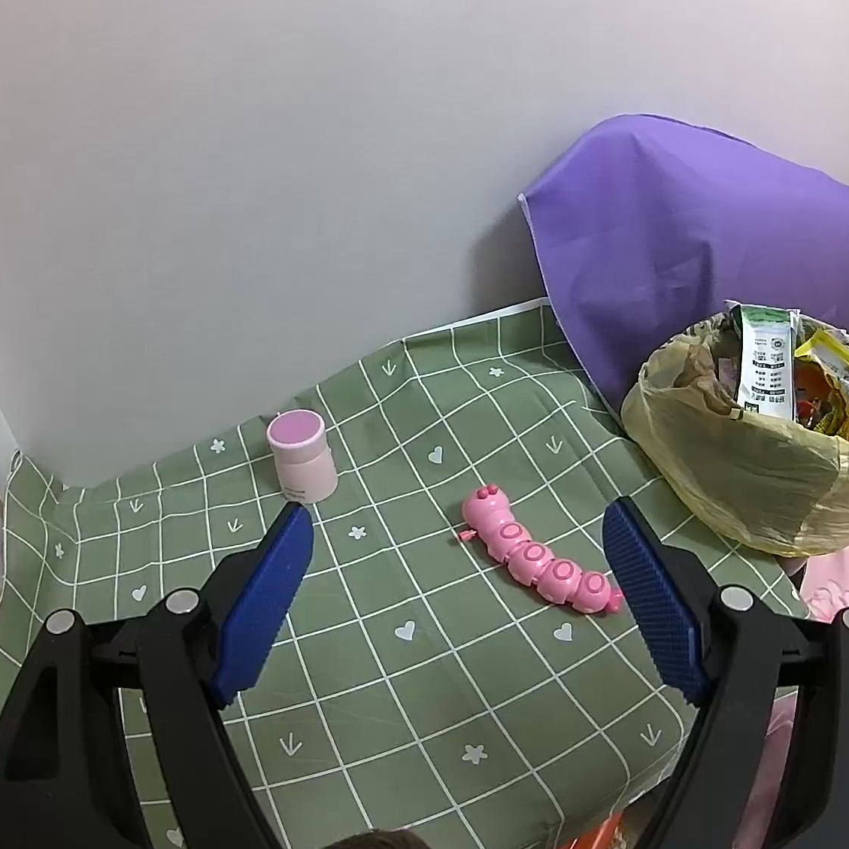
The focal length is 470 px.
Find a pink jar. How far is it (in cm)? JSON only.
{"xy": [303, 456], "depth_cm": 36.2}
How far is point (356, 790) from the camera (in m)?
0.195
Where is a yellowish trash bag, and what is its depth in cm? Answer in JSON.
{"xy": [747, 468], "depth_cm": 31.6}
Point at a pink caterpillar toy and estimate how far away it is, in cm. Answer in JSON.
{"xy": [535, 562], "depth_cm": 31.2}
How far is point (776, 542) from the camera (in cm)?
30.7
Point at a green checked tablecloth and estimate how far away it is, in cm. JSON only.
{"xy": [384, 664], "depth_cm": 26.7}
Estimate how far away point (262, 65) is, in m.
0.297
